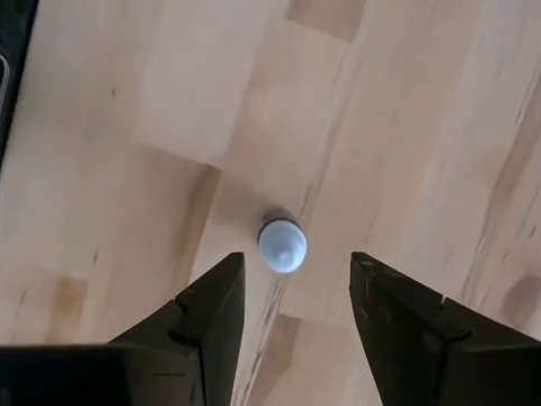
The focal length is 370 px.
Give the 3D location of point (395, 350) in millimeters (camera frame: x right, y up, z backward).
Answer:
(26, -31, -76)

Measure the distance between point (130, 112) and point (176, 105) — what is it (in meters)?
0.020

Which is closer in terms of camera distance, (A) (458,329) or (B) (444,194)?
(A) (458,329)

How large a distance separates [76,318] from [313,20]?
0.559ft

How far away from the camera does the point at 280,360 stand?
0.172m

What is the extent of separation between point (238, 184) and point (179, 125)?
0.118ft

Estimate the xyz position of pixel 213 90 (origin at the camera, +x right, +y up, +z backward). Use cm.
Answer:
(-2.5, 4.8, -15.7)

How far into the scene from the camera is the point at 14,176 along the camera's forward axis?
157 millimetres

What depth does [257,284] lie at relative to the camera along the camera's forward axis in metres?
0.168

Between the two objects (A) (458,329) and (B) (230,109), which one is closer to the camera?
(A) (458,329)

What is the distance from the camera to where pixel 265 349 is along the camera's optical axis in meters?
0.171

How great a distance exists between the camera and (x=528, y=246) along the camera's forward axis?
171mm

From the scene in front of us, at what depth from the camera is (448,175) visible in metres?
0.166

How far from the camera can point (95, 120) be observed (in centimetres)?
15.6

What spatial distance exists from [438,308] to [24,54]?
7.07 inches

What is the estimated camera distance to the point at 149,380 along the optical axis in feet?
0.131

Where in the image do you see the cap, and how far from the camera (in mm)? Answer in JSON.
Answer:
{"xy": [283, 244], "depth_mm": 133}
